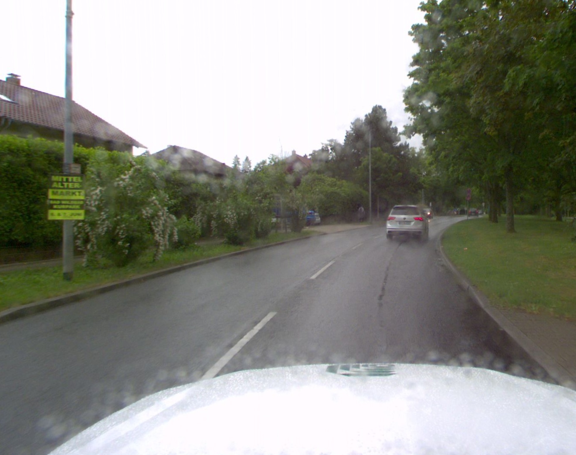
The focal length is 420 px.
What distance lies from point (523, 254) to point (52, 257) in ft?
44.8

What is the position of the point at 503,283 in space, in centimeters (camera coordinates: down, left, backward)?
(97, -375, -684)

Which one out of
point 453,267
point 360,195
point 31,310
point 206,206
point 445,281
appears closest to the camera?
point 31,310

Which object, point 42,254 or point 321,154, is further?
point 321,154

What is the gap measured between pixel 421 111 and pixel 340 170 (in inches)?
1404

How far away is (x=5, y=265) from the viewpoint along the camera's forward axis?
39.6ft

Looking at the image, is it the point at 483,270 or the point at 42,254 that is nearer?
the point at 483,270

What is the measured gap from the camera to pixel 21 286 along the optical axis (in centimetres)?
777

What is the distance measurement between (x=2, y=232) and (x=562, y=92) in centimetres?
1384

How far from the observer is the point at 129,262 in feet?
35.8

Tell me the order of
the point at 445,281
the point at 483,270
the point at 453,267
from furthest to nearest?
the point at 453,267 > the point at 483,270 > the point at 445,281

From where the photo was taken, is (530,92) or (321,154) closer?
(530,92)

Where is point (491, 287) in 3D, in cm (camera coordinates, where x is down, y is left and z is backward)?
(102, -355, -687)

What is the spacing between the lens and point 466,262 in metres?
10.3

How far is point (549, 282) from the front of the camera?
6908mm

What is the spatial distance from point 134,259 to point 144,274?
1.77 m

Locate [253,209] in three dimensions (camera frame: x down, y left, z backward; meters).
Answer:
(-0.65, 1.06, -15.50)

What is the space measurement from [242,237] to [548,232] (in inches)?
546

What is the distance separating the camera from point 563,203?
31.6 ft

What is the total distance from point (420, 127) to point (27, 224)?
1376cm

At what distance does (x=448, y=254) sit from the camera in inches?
470

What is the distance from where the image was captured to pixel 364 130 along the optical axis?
49111 mm

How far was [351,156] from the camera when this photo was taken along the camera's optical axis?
48.8 metres
